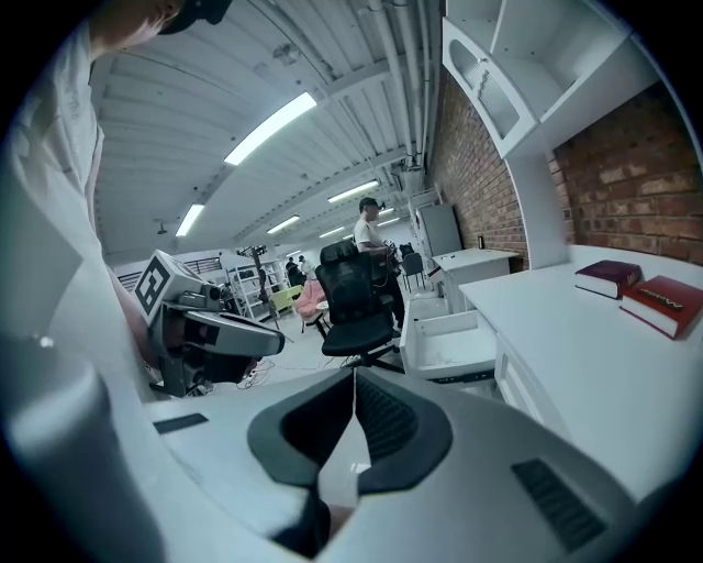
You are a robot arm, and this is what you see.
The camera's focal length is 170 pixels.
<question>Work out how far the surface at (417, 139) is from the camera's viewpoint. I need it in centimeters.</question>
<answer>approximately 189.7 centimeters</answer>
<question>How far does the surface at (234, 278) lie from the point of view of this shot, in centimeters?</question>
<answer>approximately 417.0 centimeters</answer>
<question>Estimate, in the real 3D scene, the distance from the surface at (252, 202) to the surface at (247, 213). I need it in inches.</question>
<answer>approximately 20.3 inches</answer>
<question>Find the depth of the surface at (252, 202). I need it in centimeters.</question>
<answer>approximately 307.6 centimeters</answer>
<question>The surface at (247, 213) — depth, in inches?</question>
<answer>approximately 135.6 inches</answer>
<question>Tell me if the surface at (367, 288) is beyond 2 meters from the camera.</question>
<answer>no</answer>
